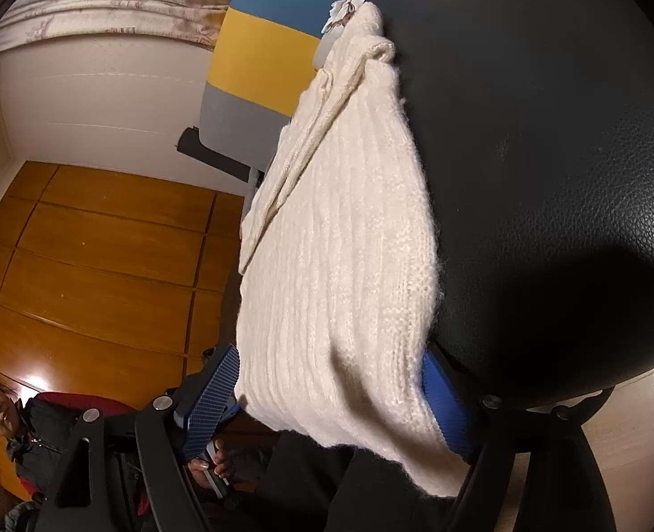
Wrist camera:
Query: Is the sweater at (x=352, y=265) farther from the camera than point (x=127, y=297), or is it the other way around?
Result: Point (x=127, y=297), I'd say.
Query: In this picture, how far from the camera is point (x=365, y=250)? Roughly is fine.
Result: That's 164 millimetres.
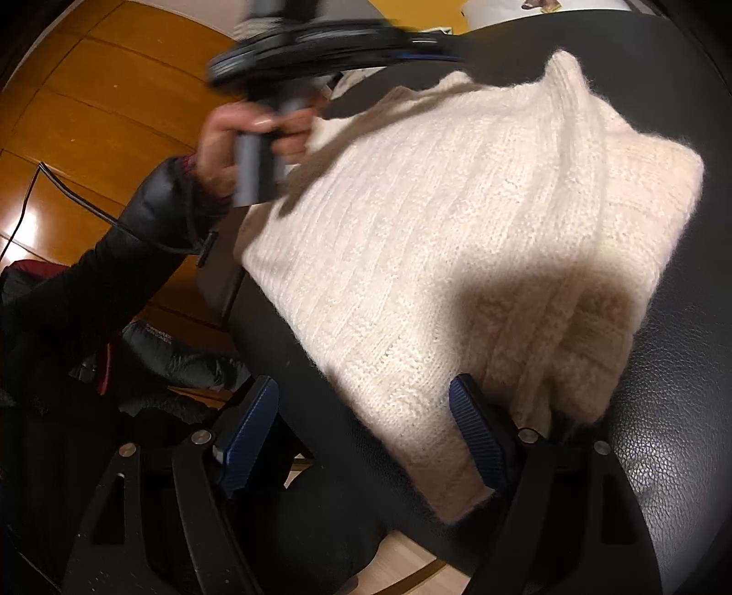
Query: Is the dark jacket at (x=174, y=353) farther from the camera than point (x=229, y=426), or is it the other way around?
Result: The dark jacket at (x=174, y=353), I'd say.
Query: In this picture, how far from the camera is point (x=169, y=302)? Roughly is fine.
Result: That's 1041 millimetres.
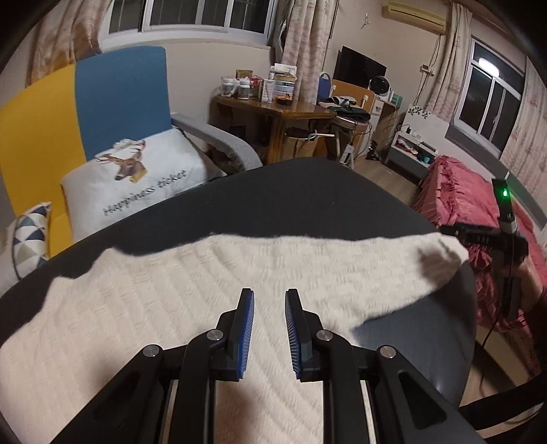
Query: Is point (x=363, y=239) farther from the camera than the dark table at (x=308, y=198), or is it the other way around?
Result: The dark table at (x=308, y=198), I'd say.
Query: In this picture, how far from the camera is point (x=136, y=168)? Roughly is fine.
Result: That's 504 millimetres.
